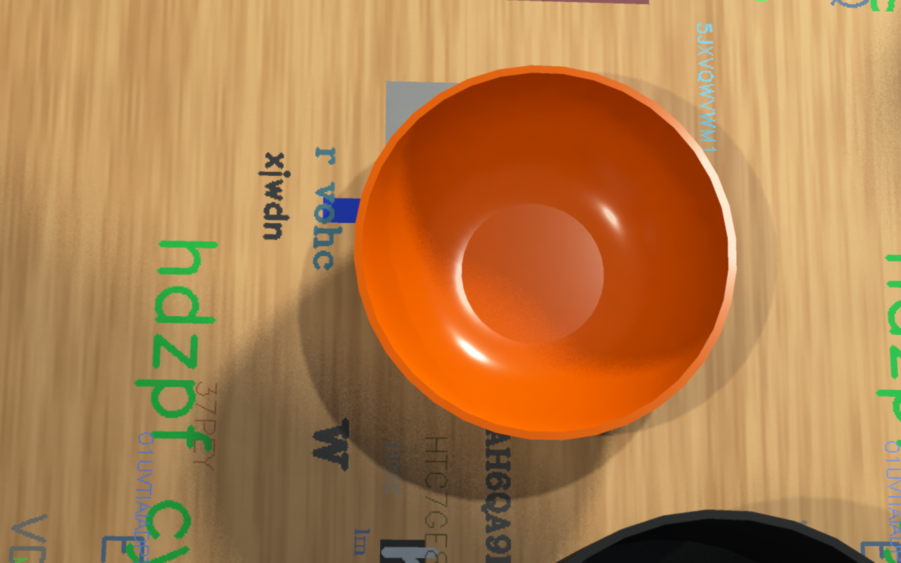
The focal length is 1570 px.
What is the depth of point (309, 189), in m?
0.629
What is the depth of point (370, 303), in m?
0.573
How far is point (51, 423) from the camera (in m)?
0.603
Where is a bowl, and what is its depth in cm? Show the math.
Pixel: (545, 252)
Opposite edges: (354, 252), (735, 252)
Span in the image = 735 − 354 = 381 px
True span ≈ 14.2 cm
Distance from the camera = focal length × true span / span in the image = 1570 × 14.2 / 381 = 58.5 cm
